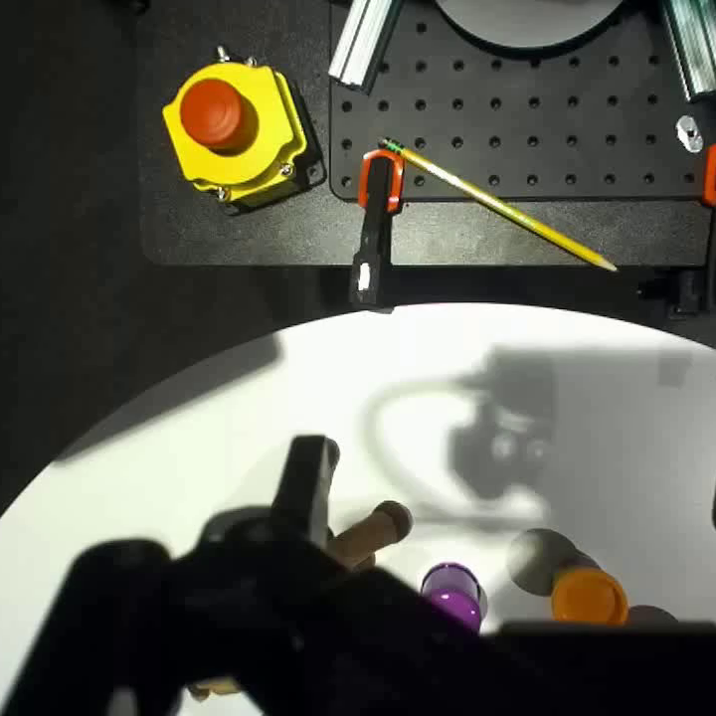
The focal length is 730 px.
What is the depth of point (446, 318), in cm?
55.6
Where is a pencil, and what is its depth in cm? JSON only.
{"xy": [502, 207], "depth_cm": 50.2}
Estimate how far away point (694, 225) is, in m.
0.499
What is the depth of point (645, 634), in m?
0.096
